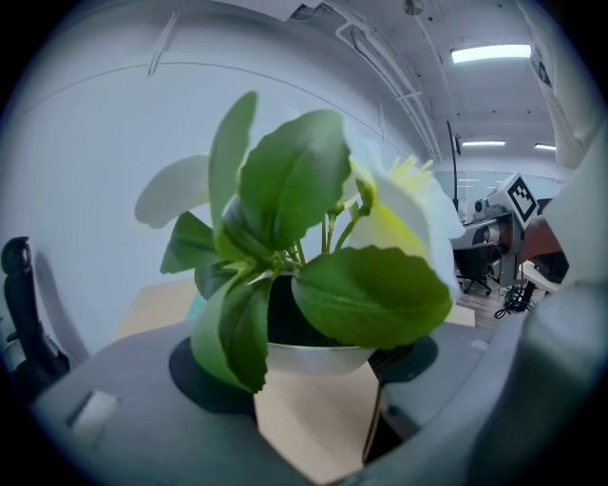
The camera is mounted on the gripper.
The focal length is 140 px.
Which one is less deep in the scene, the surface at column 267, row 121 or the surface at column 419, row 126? The surface at column 267, row 121
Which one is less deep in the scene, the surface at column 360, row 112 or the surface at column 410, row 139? The surface at column 360, row 112
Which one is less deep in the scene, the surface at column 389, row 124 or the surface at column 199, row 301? The surface at column 199, row 301
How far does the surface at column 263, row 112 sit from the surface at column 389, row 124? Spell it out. Seven feet
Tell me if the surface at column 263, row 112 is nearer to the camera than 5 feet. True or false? True
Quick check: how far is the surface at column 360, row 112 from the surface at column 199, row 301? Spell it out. Seven feet
